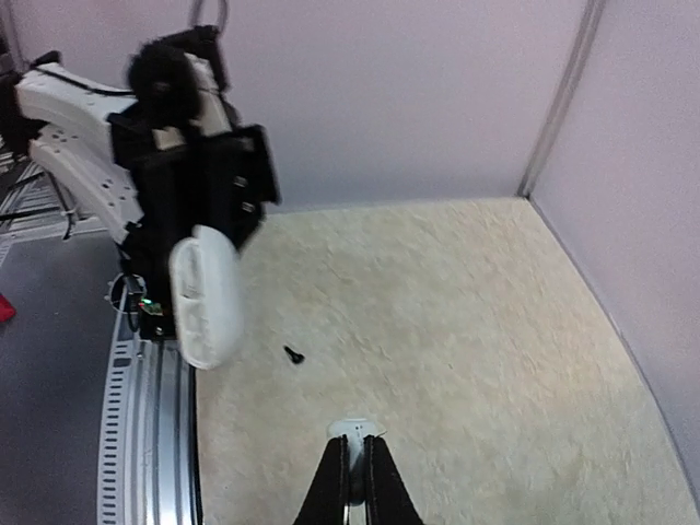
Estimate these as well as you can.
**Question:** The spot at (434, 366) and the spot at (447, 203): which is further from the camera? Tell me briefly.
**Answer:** The farther one is the spot at (447, 203).

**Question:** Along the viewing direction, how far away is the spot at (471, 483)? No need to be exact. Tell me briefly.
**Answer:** 390 mm from the camera.

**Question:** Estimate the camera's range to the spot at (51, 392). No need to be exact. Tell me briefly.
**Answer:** Maybe 401 mm.

